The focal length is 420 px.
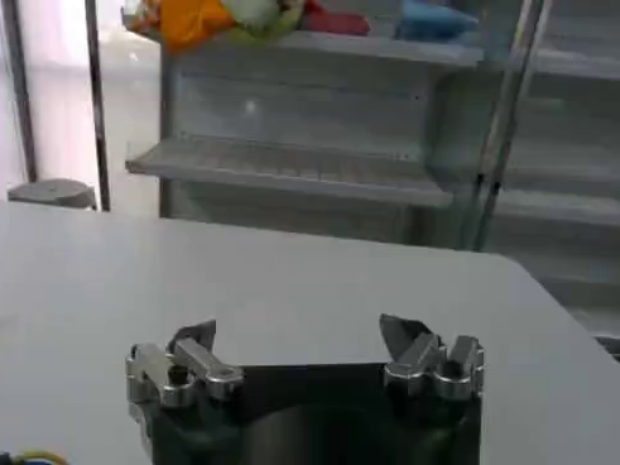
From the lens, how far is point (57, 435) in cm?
25.8

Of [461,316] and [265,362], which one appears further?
[461,316]

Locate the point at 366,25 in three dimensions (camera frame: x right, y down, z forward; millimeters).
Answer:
(158, -577, 1184)

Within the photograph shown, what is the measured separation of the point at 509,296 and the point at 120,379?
43.4 centimetres

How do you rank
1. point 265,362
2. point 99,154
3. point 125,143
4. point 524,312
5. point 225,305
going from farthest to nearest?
1. point 125,143
2. point 99,154
3. point 524,312
4. point 225,305
5. point 265,362

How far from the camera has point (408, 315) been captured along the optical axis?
1.453 feet

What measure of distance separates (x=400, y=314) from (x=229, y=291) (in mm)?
184

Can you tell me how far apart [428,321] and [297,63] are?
3.702ft

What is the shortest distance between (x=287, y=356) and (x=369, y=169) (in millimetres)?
988

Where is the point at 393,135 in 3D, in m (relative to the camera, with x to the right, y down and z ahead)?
(0.279, -0.324, 1.427)

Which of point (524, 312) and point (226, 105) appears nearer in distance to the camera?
point (524, 312)

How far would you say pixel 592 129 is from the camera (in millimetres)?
1395

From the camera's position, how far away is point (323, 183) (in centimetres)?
112.5

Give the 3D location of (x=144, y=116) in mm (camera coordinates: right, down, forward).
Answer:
(-575, -400, 1430)

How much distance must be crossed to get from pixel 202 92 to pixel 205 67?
0.080 m

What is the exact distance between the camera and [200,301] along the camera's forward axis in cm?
42.0

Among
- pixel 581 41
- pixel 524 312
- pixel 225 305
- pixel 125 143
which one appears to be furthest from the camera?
pixel 581 41

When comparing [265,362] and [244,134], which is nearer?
[265,362]

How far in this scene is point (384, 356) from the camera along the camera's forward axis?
1.227 ft

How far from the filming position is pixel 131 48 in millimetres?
1341

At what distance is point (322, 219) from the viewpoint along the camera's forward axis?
59.74 inches

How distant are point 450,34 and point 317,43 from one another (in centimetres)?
32.8

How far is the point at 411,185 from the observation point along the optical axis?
119.2 centimetres
